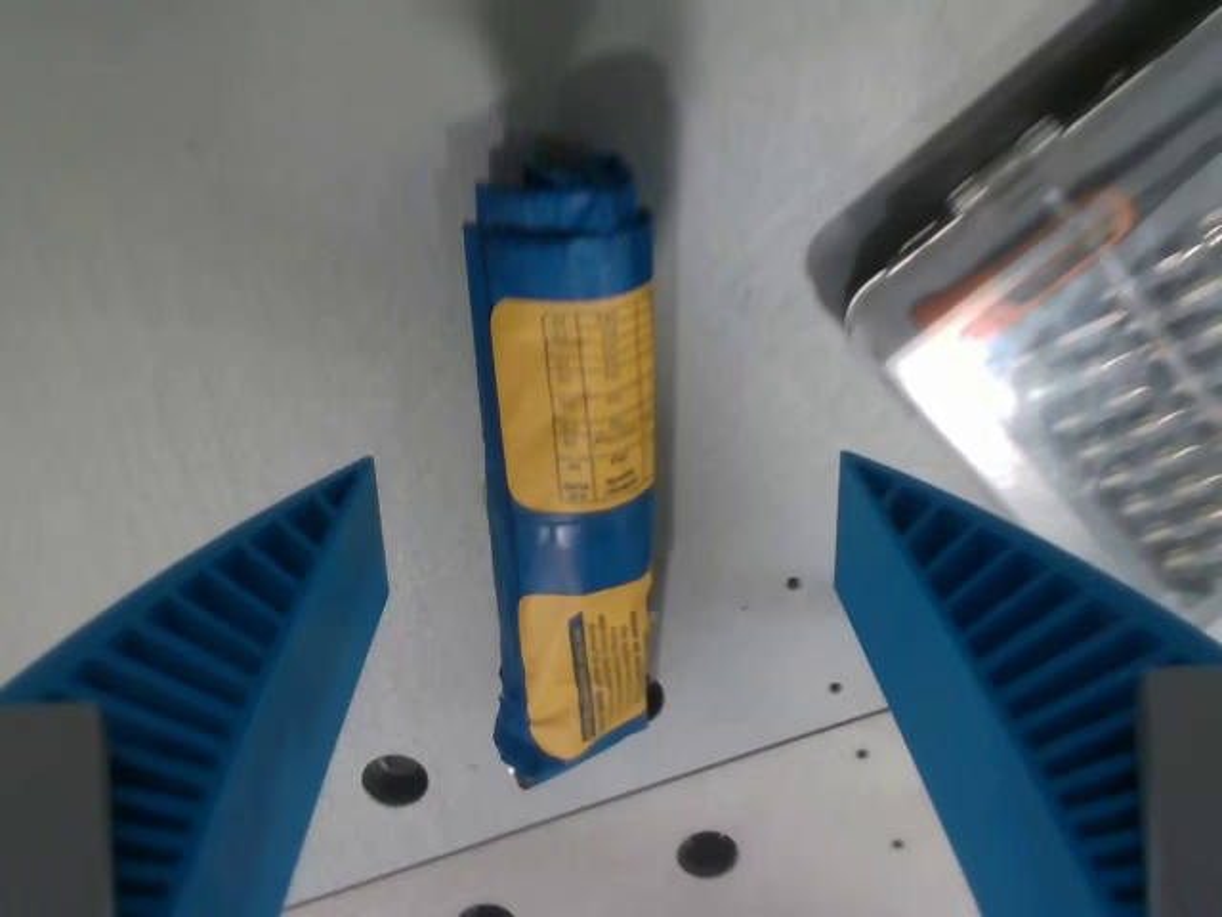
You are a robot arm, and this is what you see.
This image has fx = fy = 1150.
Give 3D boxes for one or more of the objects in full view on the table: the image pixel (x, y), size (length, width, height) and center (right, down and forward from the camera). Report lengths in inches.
1. blue and yellow packet: [560, 262]; [5.7, 1.5, 1.2]; [-0.4, 0.2, 10.4] in

